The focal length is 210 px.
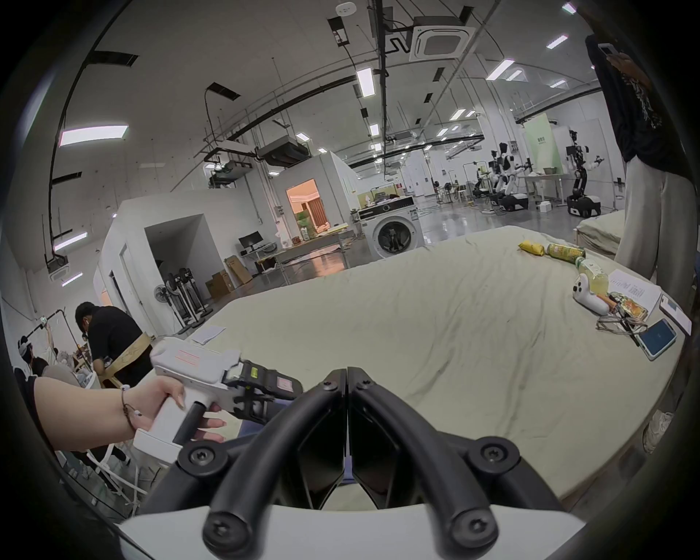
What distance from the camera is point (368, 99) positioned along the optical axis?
6.110 meters

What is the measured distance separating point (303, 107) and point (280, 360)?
27.772ft

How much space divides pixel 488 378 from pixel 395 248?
2.028m

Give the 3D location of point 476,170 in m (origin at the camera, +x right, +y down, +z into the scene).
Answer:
(4.874, -4.257, 6.325)

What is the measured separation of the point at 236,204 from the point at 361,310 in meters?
6.890

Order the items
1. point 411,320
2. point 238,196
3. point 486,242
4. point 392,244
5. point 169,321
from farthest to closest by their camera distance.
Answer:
point 238,196 > point 169,321 > point 392,244 > point 486,242 > point 411,320

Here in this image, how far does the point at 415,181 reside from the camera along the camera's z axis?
715.5 centimetres

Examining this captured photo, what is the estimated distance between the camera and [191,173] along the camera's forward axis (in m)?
5.598

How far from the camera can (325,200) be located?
6722mm

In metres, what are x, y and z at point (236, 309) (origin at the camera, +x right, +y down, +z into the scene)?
(-0.707, 0.182, 1.155)

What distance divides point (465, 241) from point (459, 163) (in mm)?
7960

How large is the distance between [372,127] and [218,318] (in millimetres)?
7839

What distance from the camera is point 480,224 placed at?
11.492 ft

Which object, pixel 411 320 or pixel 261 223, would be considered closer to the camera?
pixel 411 320

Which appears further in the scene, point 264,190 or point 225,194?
point 264,190

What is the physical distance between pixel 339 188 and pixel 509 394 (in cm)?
708.2

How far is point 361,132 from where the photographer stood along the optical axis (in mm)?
7378

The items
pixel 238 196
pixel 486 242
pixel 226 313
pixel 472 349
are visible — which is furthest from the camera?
pixel 238 196

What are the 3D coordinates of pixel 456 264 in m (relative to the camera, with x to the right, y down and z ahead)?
(0.413, -0.060, 0.736)

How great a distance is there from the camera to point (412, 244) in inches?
82.89

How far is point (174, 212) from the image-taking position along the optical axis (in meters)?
3.676

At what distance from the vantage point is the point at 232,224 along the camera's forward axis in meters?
5.563

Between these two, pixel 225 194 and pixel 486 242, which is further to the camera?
pixel 225 194
